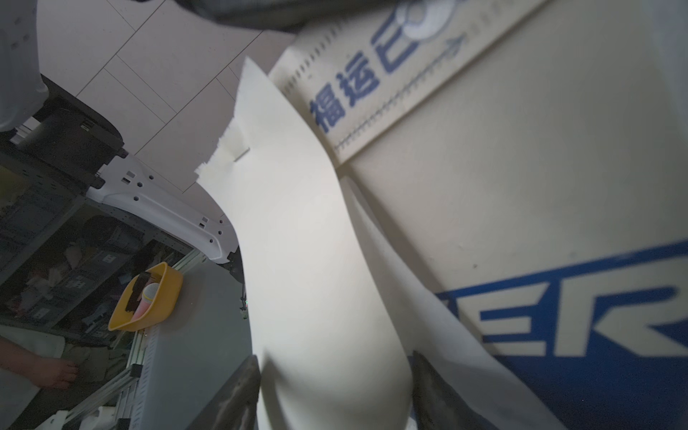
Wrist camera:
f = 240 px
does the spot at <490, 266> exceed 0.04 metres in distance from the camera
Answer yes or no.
yes
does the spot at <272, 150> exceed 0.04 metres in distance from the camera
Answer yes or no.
yes
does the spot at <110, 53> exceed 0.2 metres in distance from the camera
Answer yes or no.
yes
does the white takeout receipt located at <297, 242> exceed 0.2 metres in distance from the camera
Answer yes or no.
no
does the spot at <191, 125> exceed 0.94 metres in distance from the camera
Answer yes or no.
no
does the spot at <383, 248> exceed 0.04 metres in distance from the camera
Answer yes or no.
yes
